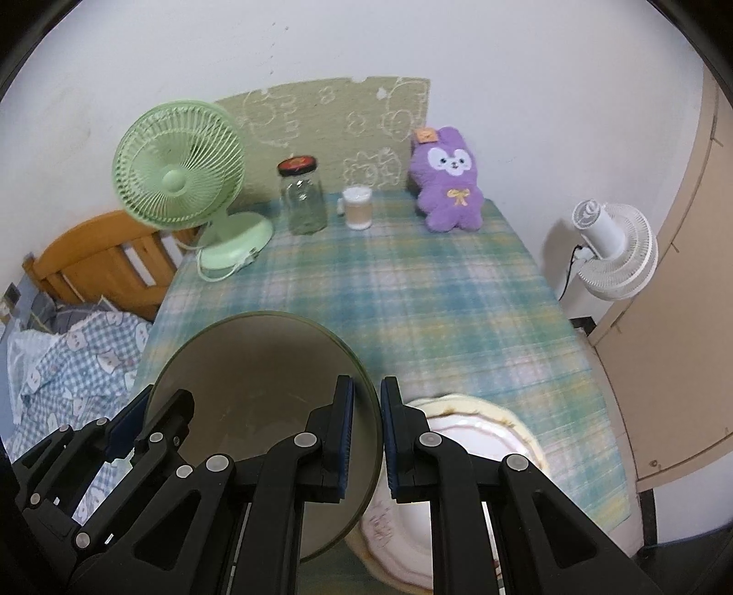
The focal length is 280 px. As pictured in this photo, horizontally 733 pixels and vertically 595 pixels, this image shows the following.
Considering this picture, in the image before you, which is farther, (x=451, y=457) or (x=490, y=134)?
(x=490, y=134)

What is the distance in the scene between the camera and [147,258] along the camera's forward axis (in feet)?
2.047

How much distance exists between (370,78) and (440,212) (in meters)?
0.304

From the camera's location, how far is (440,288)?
1.400 feet

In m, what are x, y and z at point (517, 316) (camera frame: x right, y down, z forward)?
(0.235, 0.004, 0.388)

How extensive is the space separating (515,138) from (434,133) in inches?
8.52

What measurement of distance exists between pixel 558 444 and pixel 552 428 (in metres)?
0.023

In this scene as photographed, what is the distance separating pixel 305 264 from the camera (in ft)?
1.544

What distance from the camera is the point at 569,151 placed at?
49.6cm

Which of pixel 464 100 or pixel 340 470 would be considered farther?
pixel 464 100

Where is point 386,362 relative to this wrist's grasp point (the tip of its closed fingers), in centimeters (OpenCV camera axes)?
(2.7, 2.5, 22.3)

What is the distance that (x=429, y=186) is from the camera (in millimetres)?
486

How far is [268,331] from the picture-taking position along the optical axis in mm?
147

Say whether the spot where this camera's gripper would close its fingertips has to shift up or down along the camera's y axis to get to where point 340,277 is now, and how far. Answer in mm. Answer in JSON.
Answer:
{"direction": "up", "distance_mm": 95}

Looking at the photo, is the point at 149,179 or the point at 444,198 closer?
the point at 149,179

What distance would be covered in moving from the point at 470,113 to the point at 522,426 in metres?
0.582

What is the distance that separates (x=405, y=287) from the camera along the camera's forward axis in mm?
431

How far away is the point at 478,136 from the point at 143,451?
70.3cm

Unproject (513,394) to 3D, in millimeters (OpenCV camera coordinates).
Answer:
(188, 102, 312)

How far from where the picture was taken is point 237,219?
1.766 ft

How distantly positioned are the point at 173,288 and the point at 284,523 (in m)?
0.543

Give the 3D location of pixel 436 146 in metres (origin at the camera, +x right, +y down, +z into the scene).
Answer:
(0.139, -0.321, 0.462)

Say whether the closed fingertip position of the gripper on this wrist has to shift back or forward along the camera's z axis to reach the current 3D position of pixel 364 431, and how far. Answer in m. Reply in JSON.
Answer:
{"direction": "back", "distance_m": 0.019}

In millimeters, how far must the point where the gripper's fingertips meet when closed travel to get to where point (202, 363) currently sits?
96

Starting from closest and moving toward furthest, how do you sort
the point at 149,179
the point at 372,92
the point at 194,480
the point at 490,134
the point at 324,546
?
the point at 194,480 → the point at 324,546 → the point at 149,179 → the point at 372,92 → the point at 490,134

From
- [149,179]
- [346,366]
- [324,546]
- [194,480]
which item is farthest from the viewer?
[149,179]

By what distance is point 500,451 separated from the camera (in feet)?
0.764
